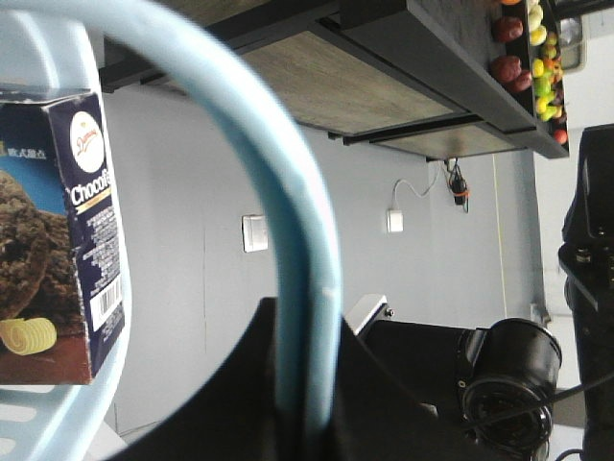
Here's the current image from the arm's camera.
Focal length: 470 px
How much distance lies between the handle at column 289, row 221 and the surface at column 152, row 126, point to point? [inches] roughly 48.6 in
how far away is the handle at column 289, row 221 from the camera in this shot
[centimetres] roughly 7.5 cm
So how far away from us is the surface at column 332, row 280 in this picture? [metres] roughly 0.077 m
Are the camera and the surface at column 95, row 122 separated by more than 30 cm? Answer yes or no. no
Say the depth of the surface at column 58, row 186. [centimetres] roughly 19.5 cm
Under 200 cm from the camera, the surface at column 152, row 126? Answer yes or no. yes
